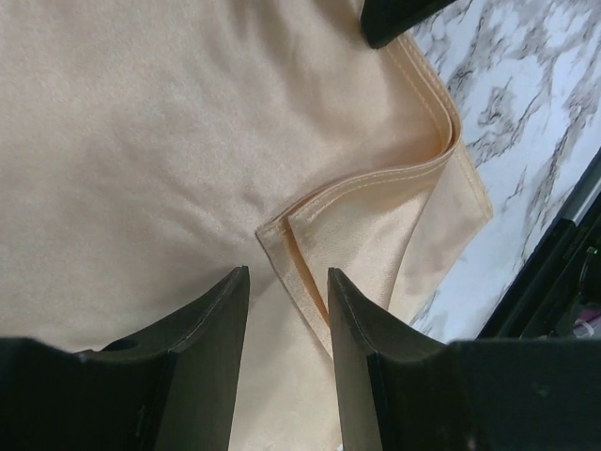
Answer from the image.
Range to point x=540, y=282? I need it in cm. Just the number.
29.7
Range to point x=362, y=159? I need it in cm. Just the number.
17.8
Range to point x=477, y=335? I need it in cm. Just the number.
27.3
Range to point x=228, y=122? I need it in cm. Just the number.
14.3
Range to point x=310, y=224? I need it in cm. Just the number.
16.9
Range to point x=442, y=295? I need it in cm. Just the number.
23.9
